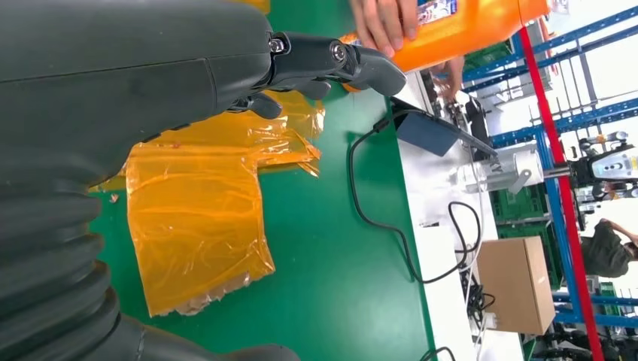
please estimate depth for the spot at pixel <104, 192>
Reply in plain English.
That's 23.0 centimeters.
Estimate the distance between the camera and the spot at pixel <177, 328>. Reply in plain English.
25.2 centimeters or so.
